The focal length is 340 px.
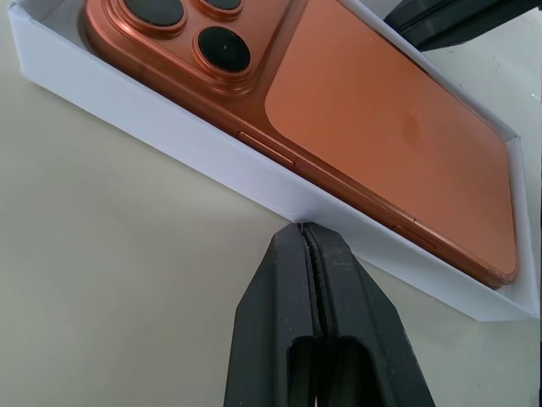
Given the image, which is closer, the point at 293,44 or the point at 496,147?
the point at 293,44

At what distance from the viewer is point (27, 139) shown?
0.084 metres

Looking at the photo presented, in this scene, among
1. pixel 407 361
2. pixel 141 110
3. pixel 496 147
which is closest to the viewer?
pixel 407 361

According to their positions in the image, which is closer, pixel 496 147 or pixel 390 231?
pixel 390 231

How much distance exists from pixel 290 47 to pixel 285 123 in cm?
2.9

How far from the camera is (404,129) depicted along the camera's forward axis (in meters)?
0.113

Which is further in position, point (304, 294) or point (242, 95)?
point (242, 95)

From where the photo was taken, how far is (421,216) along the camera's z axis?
9.8cm

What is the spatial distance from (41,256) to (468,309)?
13.5cm

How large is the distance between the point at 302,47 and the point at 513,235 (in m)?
0.101

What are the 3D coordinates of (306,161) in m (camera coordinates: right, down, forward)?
(0.009, -0.011, 0.087)

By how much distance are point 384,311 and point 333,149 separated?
0.046 m

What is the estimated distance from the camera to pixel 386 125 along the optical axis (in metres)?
0.109

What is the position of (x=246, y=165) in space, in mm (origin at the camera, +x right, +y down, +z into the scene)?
(-6, -10, 86)

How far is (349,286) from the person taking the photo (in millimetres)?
65

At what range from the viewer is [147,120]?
0.273 feet

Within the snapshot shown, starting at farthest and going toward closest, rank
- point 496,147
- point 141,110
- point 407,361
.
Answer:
point 496,147
point 141,110
point 407,361

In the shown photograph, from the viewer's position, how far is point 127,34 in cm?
7.4

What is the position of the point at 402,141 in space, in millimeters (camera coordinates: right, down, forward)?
(43, -21, 109)

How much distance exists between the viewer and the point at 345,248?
0.076 m

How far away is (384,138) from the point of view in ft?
0.343

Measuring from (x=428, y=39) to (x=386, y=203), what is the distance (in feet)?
0.315

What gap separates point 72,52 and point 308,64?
63 mm
